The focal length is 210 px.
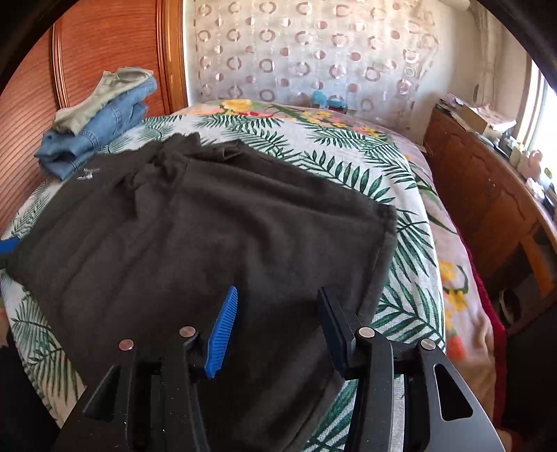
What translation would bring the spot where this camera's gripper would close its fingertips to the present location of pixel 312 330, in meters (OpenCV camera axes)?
(0.017, 0.008, -0.026)

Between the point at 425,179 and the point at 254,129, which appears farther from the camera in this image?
the point at 425,179

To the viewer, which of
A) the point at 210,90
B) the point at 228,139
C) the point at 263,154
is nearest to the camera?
the point at 263,154

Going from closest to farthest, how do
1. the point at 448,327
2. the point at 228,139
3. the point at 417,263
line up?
1. the point at 417,263
2. the point at 228,139
3. the point at 448,327

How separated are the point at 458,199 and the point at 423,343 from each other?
1.59 meters

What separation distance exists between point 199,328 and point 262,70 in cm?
218.5

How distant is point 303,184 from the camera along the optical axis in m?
0.18

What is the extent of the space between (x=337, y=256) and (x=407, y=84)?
209.8 centimetres

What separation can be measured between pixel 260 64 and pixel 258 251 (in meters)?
2.14

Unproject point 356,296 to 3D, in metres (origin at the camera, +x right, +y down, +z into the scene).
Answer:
(0.045, 0.032, 0.116)

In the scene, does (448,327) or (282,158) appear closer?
(282,158)

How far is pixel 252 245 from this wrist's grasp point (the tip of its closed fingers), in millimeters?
37

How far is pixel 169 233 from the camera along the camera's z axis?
0.470 ft

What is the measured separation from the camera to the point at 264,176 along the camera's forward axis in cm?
18.6

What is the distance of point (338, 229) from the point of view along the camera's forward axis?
149 millimetres

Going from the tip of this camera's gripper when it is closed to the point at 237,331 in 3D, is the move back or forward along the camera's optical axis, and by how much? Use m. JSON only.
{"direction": "back", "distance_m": 0.026}

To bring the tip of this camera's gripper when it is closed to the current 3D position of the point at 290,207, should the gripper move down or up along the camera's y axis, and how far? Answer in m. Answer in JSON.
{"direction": "up", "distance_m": 0.060}

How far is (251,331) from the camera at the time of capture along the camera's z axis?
0.10m

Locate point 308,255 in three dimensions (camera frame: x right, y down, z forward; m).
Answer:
(0.020, 0.009, 0.134)

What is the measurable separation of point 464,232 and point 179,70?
2.79 m

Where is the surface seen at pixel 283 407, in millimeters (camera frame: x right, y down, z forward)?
(3, 74, 77)

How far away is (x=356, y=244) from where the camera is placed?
0.14m

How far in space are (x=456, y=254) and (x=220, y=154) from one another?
0.66 m

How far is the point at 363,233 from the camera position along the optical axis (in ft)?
0.48

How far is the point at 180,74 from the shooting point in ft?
5.31

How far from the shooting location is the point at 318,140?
252 millimetres
